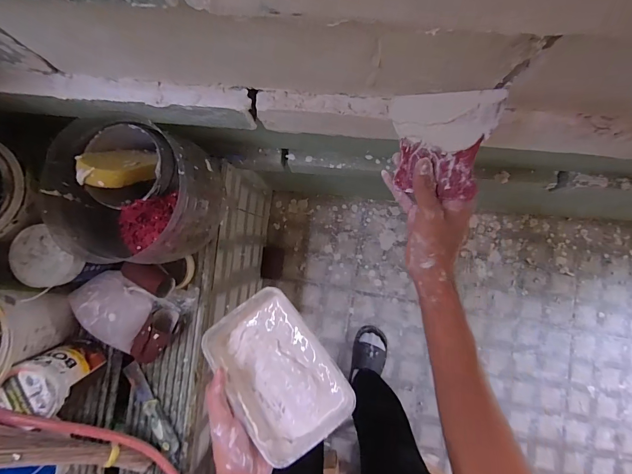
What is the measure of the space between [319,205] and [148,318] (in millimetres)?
699

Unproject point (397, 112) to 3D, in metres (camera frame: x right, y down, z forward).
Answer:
(0.092, -0.140, 0.366)

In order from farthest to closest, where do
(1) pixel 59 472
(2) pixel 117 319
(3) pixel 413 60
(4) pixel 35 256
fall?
(1) pixel 59 472
(2) pixel 117 319
(4) pixel 35 256
(3) pixel 413 60

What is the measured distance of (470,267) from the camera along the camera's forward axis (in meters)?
1.211

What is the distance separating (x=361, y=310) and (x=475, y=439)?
35.55 inches

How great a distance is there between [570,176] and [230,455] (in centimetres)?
79.2

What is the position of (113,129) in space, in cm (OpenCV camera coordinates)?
(-34.0, -18.4, 57.2)

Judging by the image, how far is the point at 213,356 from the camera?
407mm

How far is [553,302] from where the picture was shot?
1.176 m

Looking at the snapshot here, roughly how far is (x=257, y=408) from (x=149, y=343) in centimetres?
36.0

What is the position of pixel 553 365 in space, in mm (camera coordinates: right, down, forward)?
(824, 439, 1175)

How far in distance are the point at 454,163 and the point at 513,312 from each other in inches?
42.79

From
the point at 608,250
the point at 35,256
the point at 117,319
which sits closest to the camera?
the point at 35,256

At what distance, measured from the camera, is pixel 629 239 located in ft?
3.751

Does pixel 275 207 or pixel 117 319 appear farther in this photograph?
pixel 275 207

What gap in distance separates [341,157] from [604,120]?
1.470ft

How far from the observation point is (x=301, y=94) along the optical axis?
467 mm

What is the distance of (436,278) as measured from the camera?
33.0cm

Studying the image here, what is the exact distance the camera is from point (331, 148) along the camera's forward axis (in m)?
0.724

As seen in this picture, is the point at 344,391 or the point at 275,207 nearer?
the point at 344,391

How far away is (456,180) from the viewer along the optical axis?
32.8 cm

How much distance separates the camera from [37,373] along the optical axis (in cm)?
58.8

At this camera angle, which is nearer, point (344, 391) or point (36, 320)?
point (344, 391)
